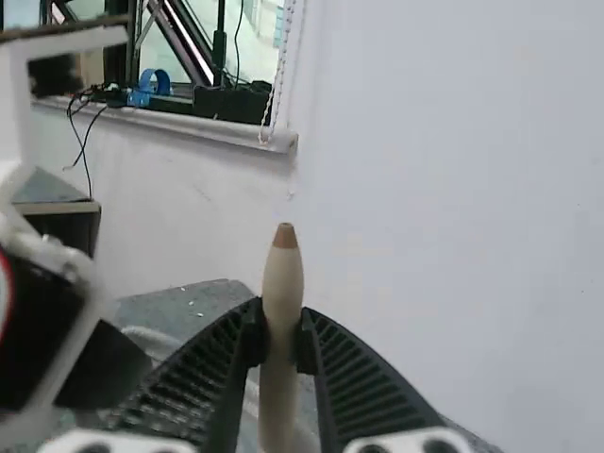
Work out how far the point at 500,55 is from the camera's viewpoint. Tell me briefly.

Its depth is about 40.8 centimeters.

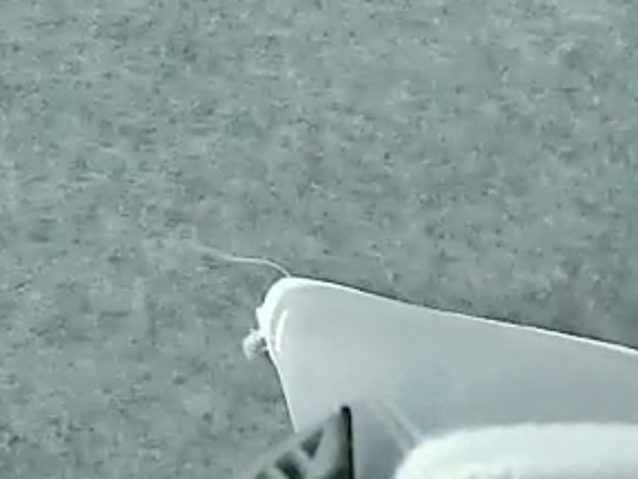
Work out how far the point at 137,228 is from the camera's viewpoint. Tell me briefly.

Its depth is about 32.4 centimeters.

